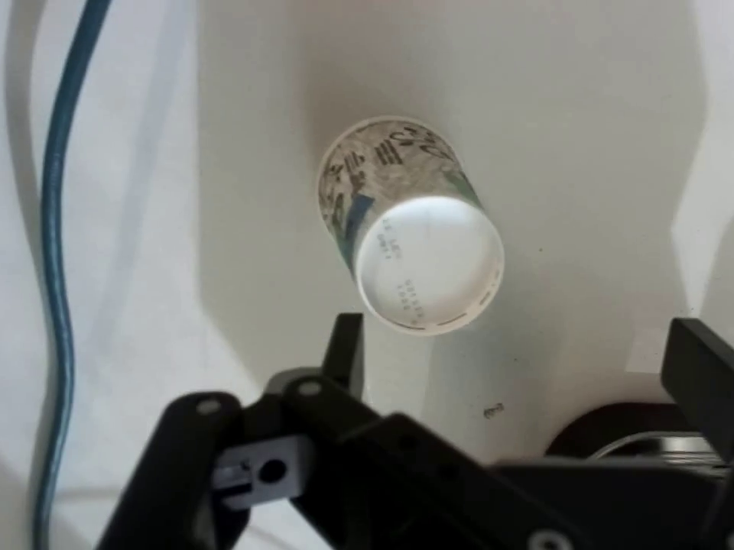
hey which is further back, the upside-down paper cup @ (416, 237) or the spot at pixel (469, 36)
Options: the upside-down paper cup @ (416, 237) | the spot at pixel (469, 36)
Answer: the spot at pixel (469, 36)
Depth reading at the spot at pixel (96, 522)?
Options: 80.8 cm | 164.8 cm | 39.7 cm | 19.5 cm
Answer: 39.7 cm
The spot at pixel (565, 134) is how far from the camera?
Options: 66.7 cm | 32.2 cm
Answer: 32.2 cm
Quick check: how far is the upside-down paper cup @ (416, 237) from the spot at pixel (194, 215)?
Options: 28.9 cm | 51.3 cm | 91.2 cm | 16.3 cm
Answer: 16.3 cm
What's the length of the vector from the spot at pixel (277, 260) to the spot at pixel (720, 371)?
Options: 55.4 cm | 25.3 cm
Answer: 25.3 cm
